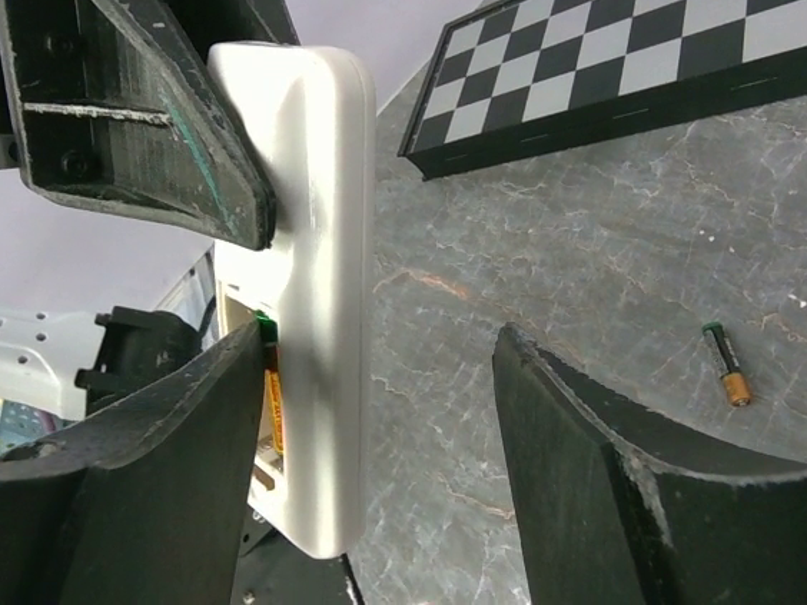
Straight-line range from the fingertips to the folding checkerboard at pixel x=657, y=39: 34 cm.
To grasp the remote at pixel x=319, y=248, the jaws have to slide left.
